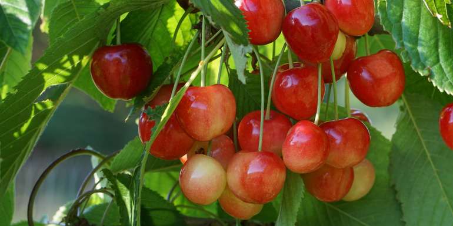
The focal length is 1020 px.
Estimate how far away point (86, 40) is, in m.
0.430
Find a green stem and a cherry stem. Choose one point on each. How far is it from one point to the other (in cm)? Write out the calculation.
Green stem: pixel (273, 81), depth ≈ 41.0 cm
Cherry stem: pixel (262, 99), depth ≈ 39.8 cm
Difference across the image ≈ 0.9 cm
Depth difference = 41.0 - 39.8 = 1.2 cm
Total distance = √(difference across the image² + depth difference²) = √(0.9² + 1.2²) = 1.5 cm
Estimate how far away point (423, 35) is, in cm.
39.9
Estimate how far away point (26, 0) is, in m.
0.395
